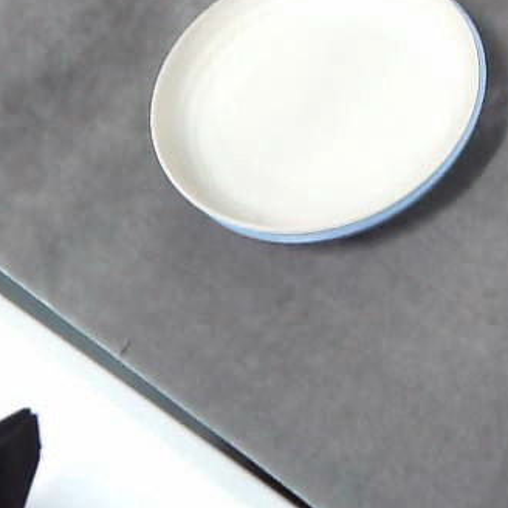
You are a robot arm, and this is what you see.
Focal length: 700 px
1. tool tip to the white plate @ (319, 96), distance please
A rough figure will do.
35 centimeters
